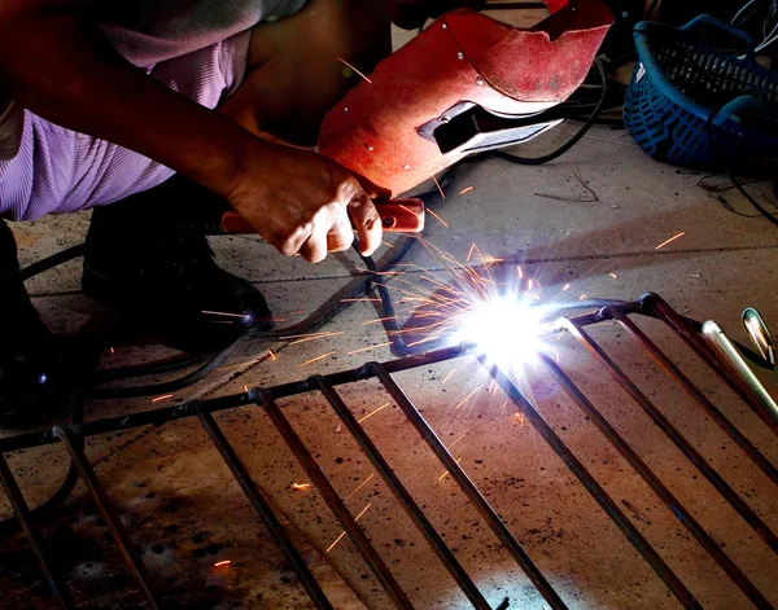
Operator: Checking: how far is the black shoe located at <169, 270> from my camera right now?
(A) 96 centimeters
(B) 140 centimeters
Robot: B
